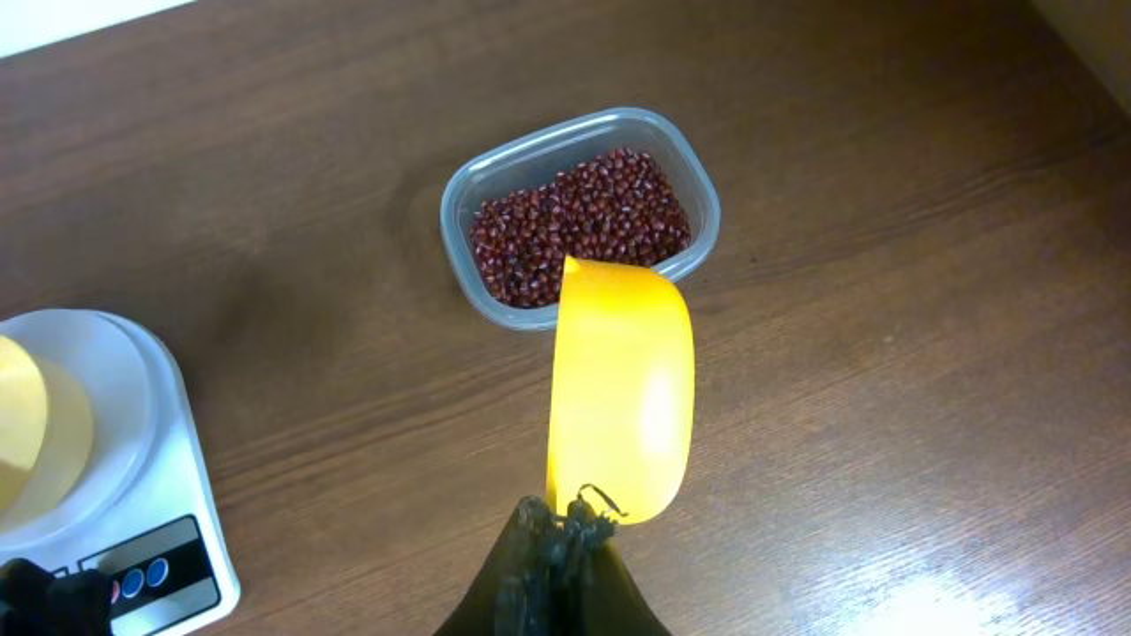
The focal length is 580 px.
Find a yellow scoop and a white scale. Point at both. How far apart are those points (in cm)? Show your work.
Yellow scoop: pixel (622, 400), depth ≈ 10.2 cm
White scale: pixel (131, 527), depth ≈ 33.4 cm
Offset across the image ≈ 28.5 cm
Depth offset = 33.4 - 10.2 = 23.2 cm
Distance = sqrt(offset across the image^2 + depth offset^2) = sqrt(28.5^2 + 23.2^2) = 36.7 cm
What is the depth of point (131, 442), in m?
0.335
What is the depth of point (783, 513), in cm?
35.9
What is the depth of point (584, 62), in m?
0.469
